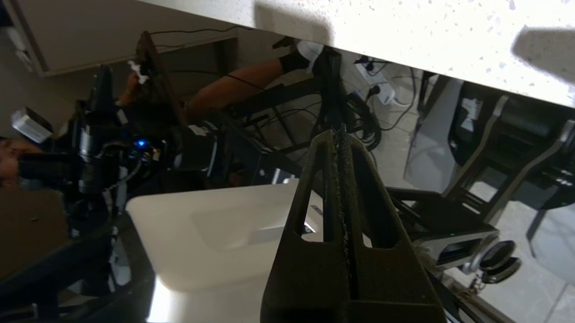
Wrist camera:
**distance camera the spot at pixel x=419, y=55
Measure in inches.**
8.2 inches

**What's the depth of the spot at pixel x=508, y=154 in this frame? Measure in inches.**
29.0 inches

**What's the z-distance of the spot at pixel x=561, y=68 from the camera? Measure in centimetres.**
14.7 centimetres

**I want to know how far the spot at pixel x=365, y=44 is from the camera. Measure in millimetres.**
244 millimetres

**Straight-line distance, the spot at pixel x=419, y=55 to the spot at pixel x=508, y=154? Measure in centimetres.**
67.4 centimetres

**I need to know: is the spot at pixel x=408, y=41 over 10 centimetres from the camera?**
yep

